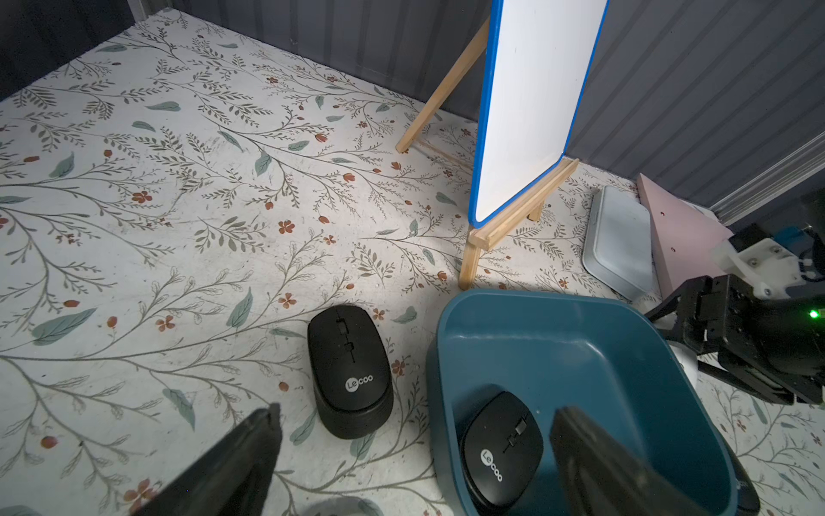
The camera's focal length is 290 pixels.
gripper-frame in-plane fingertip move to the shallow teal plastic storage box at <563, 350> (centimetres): right by 16.5 / down by 13.8
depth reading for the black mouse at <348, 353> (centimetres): 22.4
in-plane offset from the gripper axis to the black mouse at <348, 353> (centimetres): left by 4.9 / down by 7.5
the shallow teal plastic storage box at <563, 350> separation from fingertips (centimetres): 27.8
